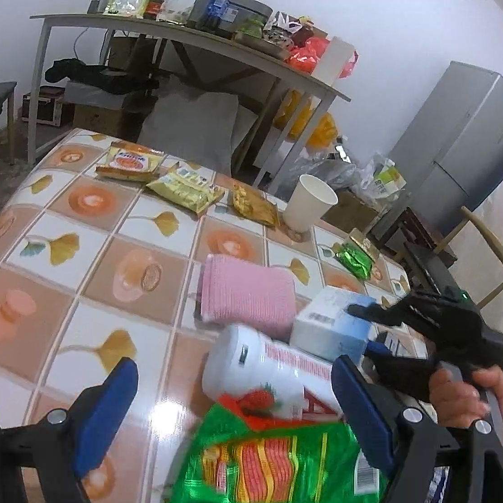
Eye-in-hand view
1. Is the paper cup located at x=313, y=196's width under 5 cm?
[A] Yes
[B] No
B
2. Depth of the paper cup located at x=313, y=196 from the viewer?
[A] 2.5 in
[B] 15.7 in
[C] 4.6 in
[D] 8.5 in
B
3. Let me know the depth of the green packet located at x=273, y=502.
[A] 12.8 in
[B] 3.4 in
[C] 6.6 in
C
